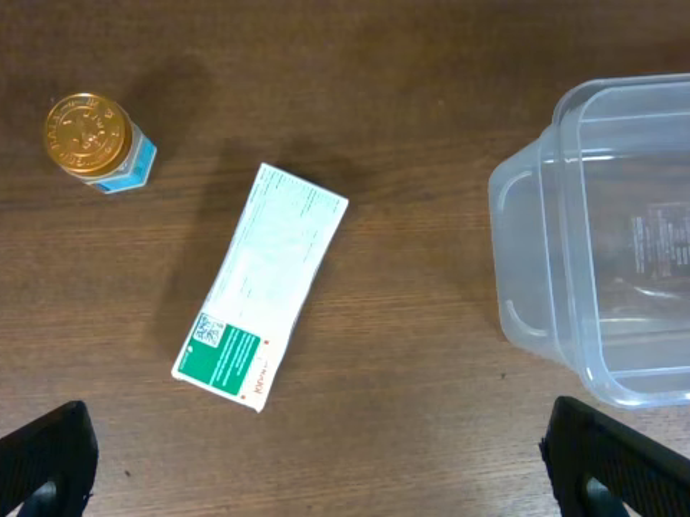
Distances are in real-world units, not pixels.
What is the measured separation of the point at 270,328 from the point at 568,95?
0.562ft

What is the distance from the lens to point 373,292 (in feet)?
0.911

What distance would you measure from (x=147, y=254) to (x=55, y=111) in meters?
0.088

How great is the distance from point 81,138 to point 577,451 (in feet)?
0.751

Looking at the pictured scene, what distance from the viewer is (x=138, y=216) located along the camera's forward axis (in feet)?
0.871

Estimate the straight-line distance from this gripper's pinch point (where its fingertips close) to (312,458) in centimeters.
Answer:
19.2

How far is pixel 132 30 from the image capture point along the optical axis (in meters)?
0.272

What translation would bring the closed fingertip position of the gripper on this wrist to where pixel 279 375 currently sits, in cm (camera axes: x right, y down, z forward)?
(-3.3, 3.4, 17.4)

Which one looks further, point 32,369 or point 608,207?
point 608,207

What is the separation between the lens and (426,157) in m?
0.286

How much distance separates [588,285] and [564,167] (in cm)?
4.7

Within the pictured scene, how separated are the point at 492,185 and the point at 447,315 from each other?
8.3cm

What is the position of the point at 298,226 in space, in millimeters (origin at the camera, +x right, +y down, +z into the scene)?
(-25, -17, 244)

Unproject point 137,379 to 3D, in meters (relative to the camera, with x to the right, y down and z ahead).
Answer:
(-0.118, 0.069, 0.259)

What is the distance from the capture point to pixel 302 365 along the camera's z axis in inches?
10.64

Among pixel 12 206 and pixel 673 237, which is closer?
pixel 12 206

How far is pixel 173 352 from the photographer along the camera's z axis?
10.34 inches

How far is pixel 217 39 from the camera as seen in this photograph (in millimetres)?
277

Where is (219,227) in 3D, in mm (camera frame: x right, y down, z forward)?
(-74, -18, 270)

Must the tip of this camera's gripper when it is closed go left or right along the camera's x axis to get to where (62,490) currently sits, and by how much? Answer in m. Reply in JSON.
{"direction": "left", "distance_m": 0.046}

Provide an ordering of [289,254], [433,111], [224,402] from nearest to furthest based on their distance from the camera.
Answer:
1. [289,254]
2. [224,402]
3. [433,111]

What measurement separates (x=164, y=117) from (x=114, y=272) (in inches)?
3.76

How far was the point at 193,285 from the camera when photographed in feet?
0.874

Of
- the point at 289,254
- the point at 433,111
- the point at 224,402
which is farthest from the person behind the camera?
the point at 433,111

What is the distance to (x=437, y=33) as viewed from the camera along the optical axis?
0.960 ft

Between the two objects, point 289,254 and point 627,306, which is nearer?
point 289,254

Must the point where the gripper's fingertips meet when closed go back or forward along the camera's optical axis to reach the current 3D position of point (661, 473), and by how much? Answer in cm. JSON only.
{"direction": "back", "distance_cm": 2.9}
